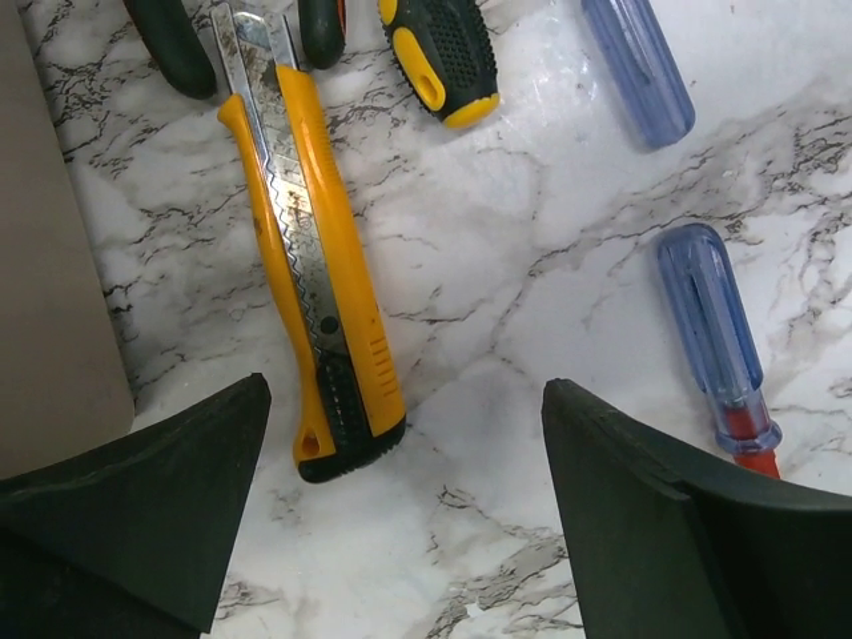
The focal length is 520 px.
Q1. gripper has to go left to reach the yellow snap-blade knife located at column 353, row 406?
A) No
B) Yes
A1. B

